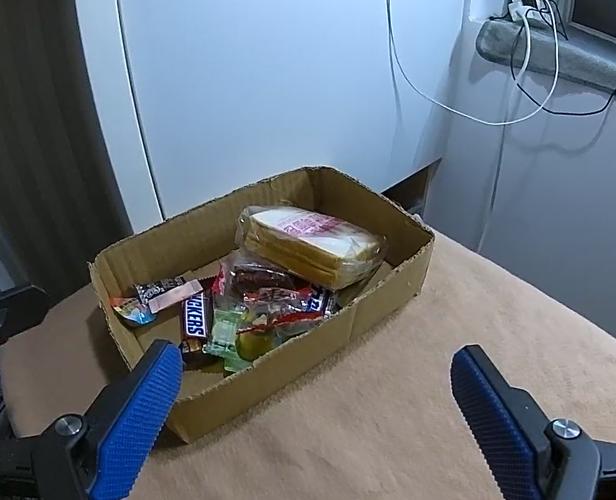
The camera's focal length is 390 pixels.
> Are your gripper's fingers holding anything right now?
No, the gripper's fingers are open with nothing held between them.
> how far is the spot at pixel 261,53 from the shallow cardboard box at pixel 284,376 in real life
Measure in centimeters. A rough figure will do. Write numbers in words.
thirty-three centimetres
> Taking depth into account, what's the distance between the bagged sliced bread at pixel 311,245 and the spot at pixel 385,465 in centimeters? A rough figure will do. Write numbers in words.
seventeen centimetres
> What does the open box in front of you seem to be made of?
It seems to be made of brown cardboard.
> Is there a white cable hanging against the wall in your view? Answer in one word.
Yes
